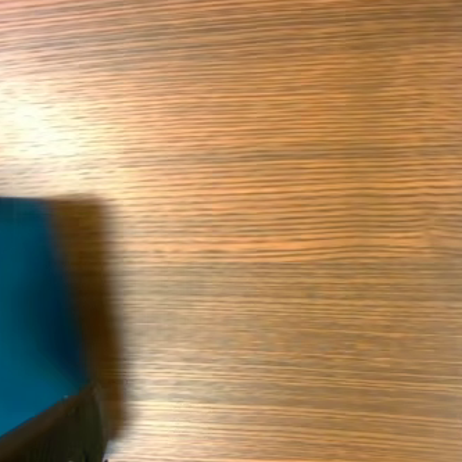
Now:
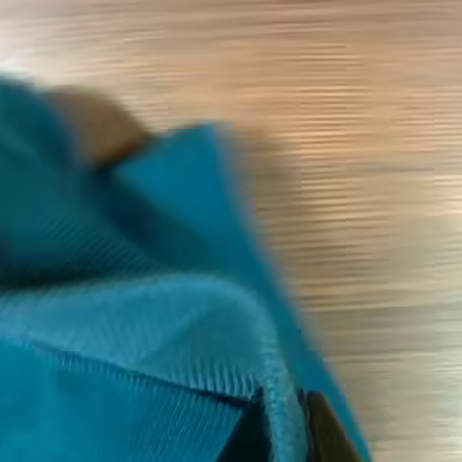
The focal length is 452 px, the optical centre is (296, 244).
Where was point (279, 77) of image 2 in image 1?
[191, 84]
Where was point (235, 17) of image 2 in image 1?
[159, 40]
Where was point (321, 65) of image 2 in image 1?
[221, 75]
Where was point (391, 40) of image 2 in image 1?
[274, 55]
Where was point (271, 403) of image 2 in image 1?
on the gripper
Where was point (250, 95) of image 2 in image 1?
[171, 97]
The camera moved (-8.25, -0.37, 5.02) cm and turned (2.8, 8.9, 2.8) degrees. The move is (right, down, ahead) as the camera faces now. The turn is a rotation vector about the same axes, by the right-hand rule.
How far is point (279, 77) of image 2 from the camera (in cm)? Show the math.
Match in image 1: (191, 84)
Lens distortion: small
Corrected for the turn = (191, 84) rotated by (-2.8, -8.9, -2.8) degrees = (108, 108)
Disparity in x = 108 - 279 = -171 px
Pixels from centre = 108 - 296 = -188 px
Depth = (focal length · move right - pixels from centre · move ahead) / disparity = (452 · (-8.25) - (-188) · 5.02) / (-171) = (-3729 - (-943.76)) / (-171) = -2785.24 / (-171) = 16.3 cm
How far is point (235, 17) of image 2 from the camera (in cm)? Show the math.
Match in image 1: (159, 40)
Lens distortion: small
Corrected for the turn = (159, 40) rotated by (-2.8, -8.9, -2.8) degrees = (72, 63)
Disparity in x = 72 - 235 = -163 px
Pixels from centre = 72 - 296 = -224 px
Depth = (focal length · move right - pixels from centre · move ahead) / disparity = (452 · (-8.25) - (-224) · 5.02) / (-163) = (-3729 - (-1124.48)) / (-163) = -2604.52 / (-163) = 16.0 cm
